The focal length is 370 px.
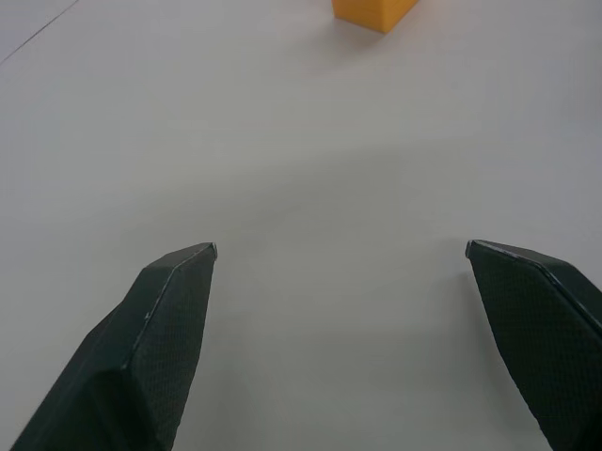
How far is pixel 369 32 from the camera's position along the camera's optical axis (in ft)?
0.544

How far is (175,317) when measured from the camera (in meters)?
0.071

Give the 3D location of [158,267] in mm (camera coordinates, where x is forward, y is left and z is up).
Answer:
(74, 29, -8)

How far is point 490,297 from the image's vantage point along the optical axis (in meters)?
0.088

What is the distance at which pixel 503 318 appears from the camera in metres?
0.083

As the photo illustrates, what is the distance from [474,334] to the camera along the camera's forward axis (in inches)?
3.72

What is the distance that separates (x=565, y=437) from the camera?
0.064 meters

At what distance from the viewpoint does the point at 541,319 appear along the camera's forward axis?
0.070m

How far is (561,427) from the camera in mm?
65

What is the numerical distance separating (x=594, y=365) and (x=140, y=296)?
0.250 feet

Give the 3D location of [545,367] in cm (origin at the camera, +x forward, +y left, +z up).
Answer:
(6.9, -4.6, -2.7)

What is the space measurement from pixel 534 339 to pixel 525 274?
0.013m

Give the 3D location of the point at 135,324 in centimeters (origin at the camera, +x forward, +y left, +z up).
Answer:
(6.0, 2.7, -1.6)

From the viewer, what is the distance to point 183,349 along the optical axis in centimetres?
7.5
